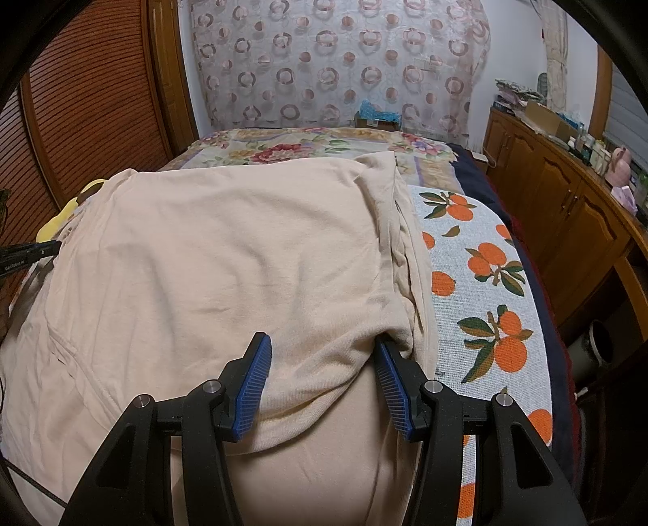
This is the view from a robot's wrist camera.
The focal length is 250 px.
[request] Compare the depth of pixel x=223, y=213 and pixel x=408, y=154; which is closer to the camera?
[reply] Pixel x=223, y=213.
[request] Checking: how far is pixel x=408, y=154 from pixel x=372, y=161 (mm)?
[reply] 861 millimetres.
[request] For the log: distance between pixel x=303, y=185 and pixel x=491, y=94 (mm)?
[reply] 1908 millimetres.
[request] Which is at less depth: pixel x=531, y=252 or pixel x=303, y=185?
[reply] Pixel x=303, y=185.
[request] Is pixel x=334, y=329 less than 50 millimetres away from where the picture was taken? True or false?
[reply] False.
